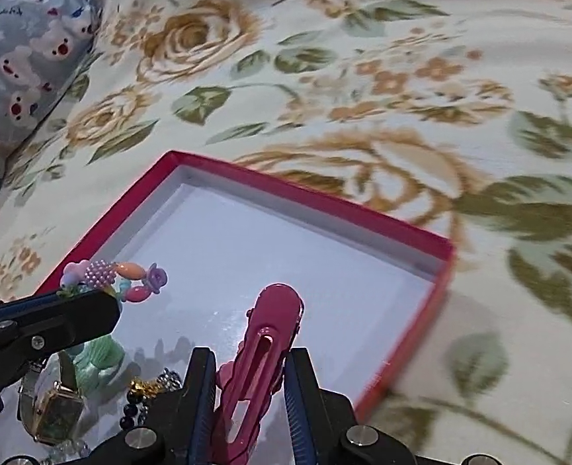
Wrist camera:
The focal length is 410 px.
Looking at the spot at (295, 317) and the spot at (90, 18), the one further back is the spot at (90, 18).
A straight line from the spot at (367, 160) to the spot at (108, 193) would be 0.242 m long.
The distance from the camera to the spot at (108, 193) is 0.362 m.
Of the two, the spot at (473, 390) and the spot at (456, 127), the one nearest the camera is the spot at (473, 390).
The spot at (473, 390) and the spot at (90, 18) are 0.721 m apart.
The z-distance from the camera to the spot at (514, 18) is 0.300 m.
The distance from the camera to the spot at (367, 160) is 0.271 m.
